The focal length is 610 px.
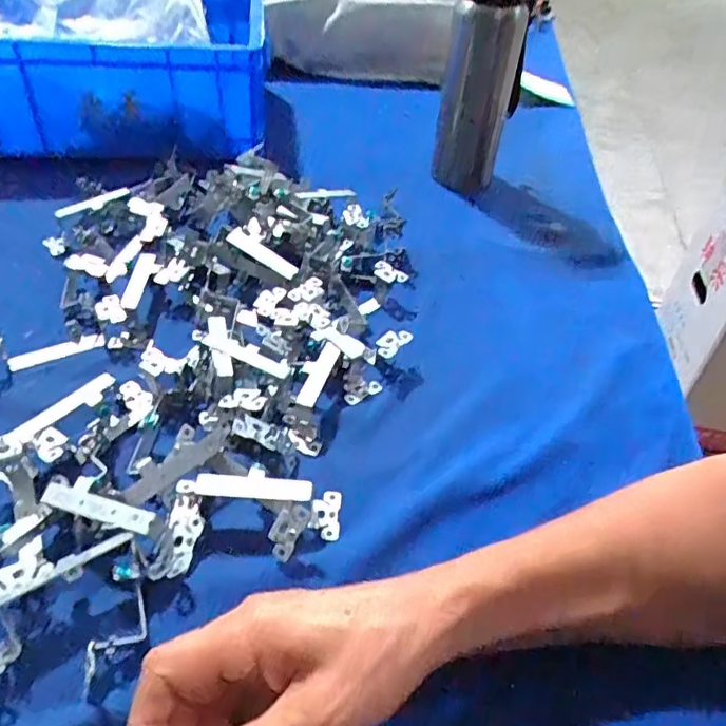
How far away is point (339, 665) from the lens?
262 millimetres

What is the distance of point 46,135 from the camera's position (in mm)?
643

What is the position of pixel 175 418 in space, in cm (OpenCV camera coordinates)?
(-13.3, 3.9, 43.3)

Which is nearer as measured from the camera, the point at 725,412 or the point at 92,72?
the point at 92,72

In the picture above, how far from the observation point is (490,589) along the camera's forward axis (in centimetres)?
29.7

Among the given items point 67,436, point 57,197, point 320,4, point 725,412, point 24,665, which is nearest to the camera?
point 24,665

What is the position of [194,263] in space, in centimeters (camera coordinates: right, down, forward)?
(-14.2, -8.4, 51.7)

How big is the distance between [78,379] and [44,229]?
0.634ft

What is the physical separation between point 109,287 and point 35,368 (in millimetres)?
106

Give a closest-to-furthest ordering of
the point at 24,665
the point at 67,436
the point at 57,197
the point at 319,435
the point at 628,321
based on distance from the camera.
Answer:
1. the point at 24,665
2. the point at 67,436
3. the point at 319,435
4. the point at 628,321
5. the point at 57,197

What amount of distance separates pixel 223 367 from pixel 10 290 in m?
0.231

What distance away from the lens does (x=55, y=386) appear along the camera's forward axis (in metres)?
0.455

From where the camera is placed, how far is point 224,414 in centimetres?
42.1

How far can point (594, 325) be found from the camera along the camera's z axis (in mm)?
512

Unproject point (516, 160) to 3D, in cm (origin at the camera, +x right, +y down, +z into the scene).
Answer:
(17.3, -22.8, 68.9)

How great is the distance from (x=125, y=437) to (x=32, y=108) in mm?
410

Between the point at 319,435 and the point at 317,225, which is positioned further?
the point at 317,225

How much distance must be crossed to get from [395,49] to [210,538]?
681mm

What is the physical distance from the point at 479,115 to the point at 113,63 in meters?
0.372

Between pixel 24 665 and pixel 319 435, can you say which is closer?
pixel 24 665

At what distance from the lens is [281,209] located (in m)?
0.562

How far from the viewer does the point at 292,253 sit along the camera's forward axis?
1.817 feet

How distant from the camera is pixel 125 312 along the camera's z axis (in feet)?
1.546
